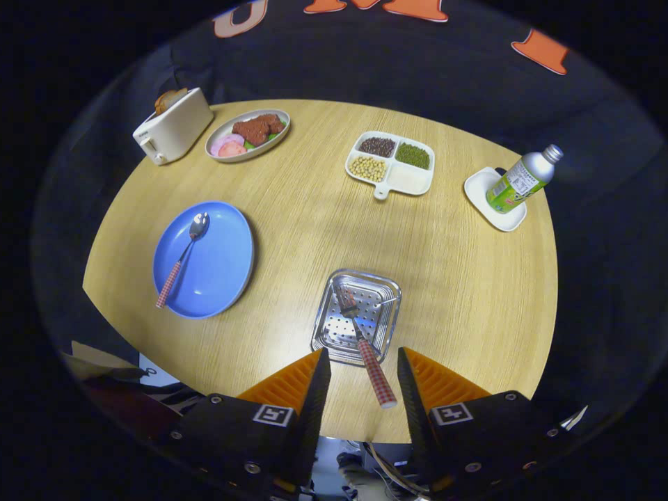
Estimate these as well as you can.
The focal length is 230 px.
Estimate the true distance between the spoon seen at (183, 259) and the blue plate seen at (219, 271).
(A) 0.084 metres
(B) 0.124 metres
A
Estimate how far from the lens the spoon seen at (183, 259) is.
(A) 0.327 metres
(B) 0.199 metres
A
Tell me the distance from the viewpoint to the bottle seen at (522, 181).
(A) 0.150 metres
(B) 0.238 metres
B
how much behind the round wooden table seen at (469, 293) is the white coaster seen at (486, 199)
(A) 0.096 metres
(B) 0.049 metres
B
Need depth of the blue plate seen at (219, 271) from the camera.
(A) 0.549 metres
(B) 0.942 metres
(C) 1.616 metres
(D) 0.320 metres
D
